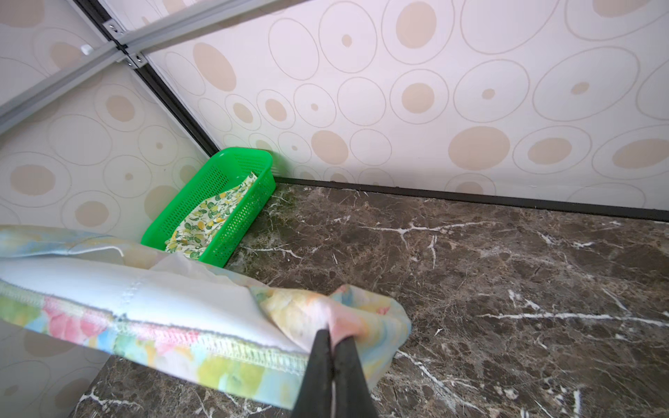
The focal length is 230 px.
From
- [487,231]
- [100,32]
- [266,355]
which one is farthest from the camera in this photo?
[100,32]

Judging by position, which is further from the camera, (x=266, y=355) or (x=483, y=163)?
(x=483, y=163)

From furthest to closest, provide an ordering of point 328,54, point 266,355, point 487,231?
1. point 487,231
2. point 328,54
3. point 266,355

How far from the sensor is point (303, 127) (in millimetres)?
588

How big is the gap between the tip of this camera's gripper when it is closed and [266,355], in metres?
0.030

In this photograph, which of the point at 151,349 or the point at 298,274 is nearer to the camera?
the point at 151,349

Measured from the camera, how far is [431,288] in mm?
434

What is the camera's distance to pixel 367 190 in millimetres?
620

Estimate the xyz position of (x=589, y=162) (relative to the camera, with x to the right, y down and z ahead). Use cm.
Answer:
(44.0, -7.3, 40.4)

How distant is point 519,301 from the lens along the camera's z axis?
1.257ft

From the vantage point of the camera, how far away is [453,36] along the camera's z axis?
1.117 feet

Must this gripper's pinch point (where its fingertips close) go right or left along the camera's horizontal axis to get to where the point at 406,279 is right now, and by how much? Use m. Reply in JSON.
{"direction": "right", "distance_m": 0.141}

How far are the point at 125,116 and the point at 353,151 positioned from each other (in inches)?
22.97

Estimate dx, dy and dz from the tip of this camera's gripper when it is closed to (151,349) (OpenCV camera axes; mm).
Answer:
(-89, 15, 20)

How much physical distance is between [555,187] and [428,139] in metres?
0.259

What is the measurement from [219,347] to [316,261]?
438 mm

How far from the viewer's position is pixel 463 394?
341mm

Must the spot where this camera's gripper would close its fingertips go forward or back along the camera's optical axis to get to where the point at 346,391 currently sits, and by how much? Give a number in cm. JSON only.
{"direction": "back", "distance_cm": 3.1}

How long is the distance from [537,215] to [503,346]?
24.6 cm

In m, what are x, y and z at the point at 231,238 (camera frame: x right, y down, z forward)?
(-0.264, 0.073, 0.597)

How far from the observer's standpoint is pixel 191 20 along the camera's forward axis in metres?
0.436

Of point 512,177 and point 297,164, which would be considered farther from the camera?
point 297,164

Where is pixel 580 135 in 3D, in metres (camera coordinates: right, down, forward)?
(0.397, -0.110, 0.378)

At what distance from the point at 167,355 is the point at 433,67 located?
456 millimetres

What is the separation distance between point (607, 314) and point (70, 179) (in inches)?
40.24

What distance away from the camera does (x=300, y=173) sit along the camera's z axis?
741mm

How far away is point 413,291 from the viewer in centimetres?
44.0
